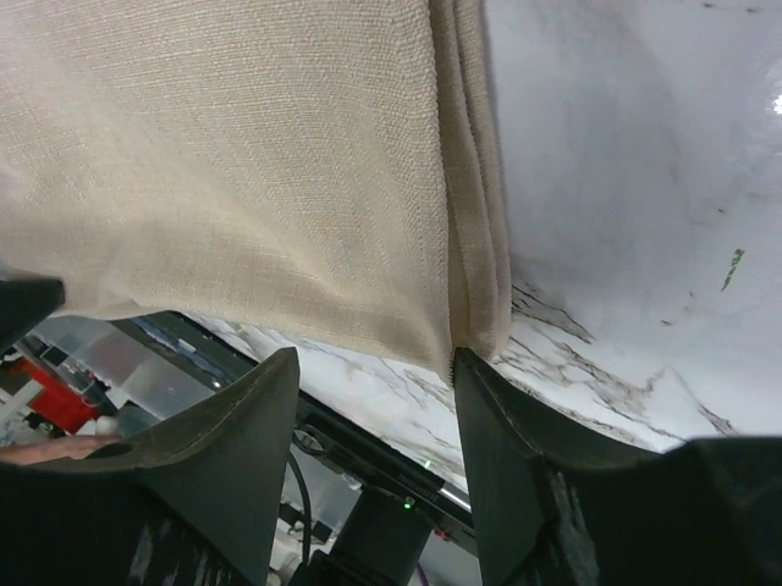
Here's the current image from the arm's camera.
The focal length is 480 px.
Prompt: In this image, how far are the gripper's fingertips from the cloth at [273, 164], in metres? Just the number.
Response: 0.068

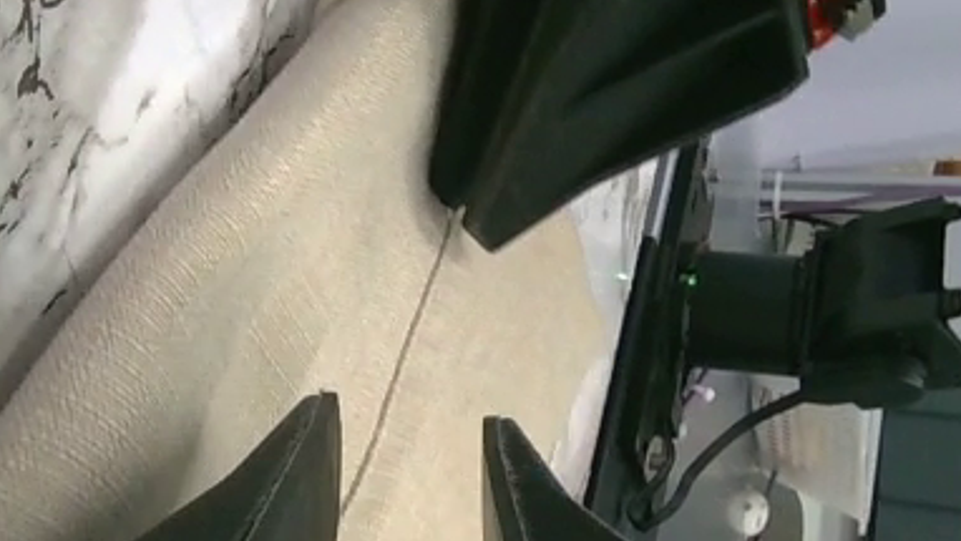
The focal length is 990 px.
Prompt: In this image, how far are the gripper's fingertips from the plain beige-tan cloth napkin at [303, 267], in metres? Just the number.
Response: 0.043

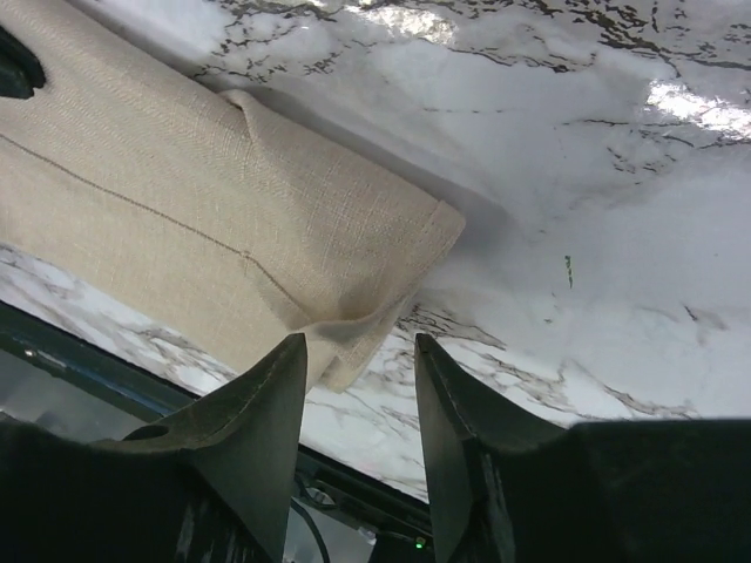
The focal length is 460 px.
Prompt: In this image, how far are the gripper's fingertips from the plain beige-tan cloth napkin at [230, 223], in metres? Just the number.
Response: 0.075

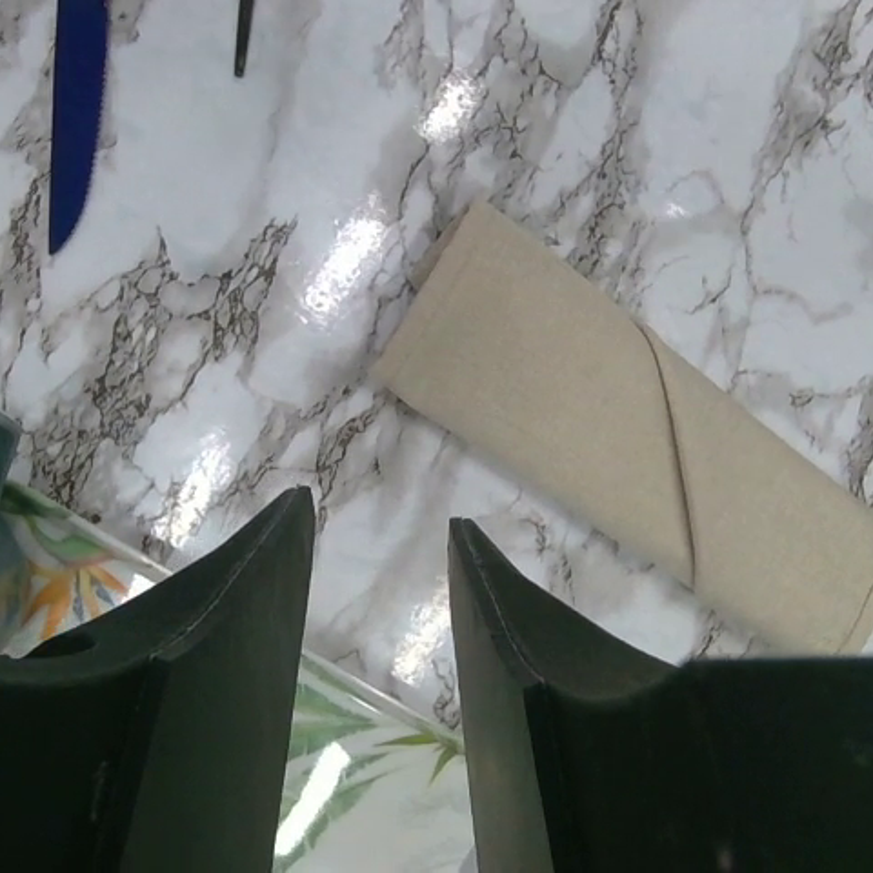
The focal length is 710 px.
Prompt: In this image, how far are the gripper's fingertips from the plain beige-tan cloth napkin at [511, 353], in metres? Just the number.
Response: 0.170

